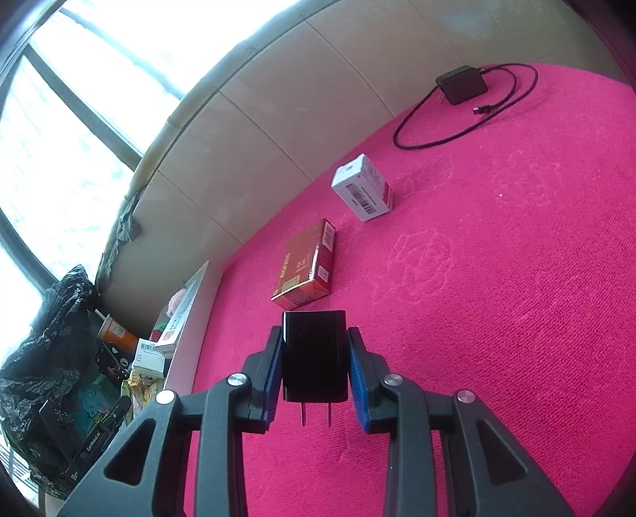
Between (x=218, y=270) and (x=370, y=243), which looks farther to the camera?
(x=218, y=270)

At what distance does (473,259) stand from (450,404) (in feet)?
0.308

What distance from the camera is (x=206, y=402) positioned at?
63mm

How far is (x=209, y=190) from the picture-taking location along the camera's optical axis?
429mm

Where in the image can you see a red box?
(306, 267)

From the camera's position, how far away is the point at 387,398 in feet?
0.236

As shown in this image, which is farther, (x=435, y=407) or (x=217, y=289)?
(x=217, y=289)

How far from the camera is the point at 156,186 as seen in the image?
40.9 centimetres

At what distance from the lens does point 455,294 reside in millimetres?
122

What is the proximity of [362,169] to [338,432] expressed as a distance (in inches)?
7.69

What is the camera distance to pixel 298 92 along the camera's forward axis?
335 millimetres

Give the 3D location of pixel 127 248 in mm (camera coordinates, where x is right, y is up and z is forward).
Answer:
(-475, 54, 487)

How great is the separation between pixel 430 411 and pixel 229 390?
6.5 centimetres

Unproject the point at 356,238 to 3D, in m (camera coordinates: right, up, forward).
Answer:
(0.039, 0.029, 0.227)

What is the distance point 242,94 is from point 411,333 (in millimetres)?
430

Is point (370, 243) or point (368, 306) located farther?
point (370, 243)

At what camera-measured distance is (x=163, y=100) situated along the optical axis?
0.450 meters

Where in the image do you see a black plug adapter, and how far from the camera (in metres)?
(314, 354), 0.104 metres

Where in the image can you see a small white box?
[364,187]

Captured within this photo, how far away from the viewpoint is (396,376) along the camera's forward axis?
7.8 cm
